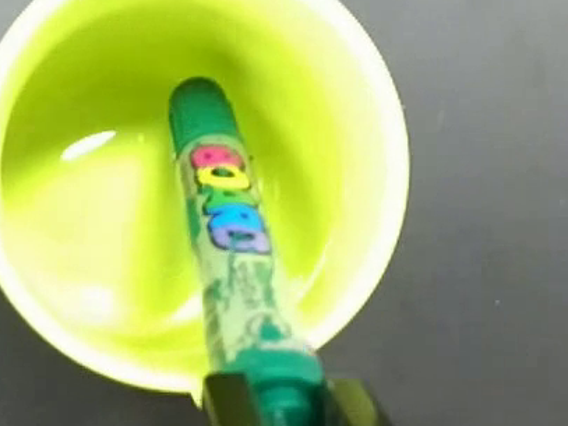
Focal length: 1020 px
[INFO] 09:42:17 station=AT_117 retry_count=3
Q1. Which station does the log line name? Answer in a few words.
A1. AT_117

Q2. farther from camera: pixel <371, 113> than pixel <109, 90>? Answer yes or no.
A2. no

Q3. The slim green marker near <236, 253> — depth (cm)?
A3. 20.1 centimetres

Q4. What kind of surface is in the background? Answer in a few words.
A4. A plain dark grey surface

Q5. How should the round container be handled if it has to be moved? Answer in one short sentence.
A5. Grip it gently by the rim and keep it upright so that nothing falls out.

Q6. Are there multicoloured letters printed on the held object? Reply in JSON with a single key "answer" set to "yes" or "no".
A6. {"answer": "yes"}

